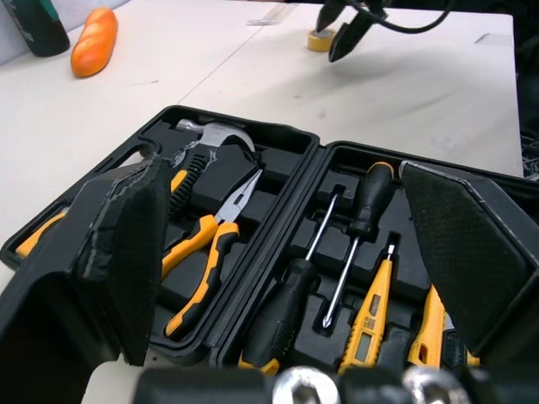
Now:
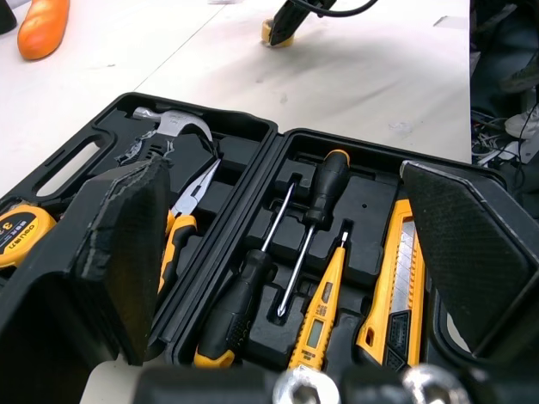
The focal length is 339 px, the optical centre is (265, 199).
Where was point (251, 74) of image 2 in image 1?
[291, 89]
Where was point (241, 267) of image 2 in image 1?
[283, 276]
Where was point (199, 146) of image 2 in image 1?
[241, 156]
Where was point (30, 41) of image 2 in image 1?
[82, 60]
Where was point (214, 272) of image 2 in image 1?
[258, 280]
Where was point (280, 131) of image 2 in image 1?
[322, 143]
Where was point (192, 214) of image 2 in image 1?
[235, 221]
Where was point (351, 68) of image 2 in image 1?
[390, 84]
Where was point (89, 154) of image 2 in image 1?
[134, 163]
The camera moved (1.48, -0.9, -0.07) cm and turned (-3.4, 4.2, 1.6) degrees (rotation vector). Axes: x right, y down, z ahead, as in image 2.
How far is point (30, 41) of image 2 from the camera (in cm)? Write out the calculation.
In image 1: (82, 60)
Lens distortion: small
With the camera's turn undone = (82, 60) rotated by (3.4, -4.2, -1.6) degrees = (38, 35)
Parallax in x = 38 - 30 = 8 px, too small to triangulate
Depth by eye ≈ 50.6 cm
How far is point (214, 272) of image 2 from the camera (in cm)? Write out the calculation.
In image 1: (258, 280)
Lens distortion: small
With the camera's turn undone = (258, 280) rotated by (3.4, -4.2, -1.6) degrees = (235, 260)
Parallax in x = 235 - 214 = 21 px
Pixels from centre = 235 - 265 = -30 px
Depth = (focal length · move right - pixels from centre · move ahead) / parallax = (339 · 1.48 - (-30) · (-0.07)) / 21 = (501.72 - 2.1) / 21 = 499.62 / 21 = 23.8 cm
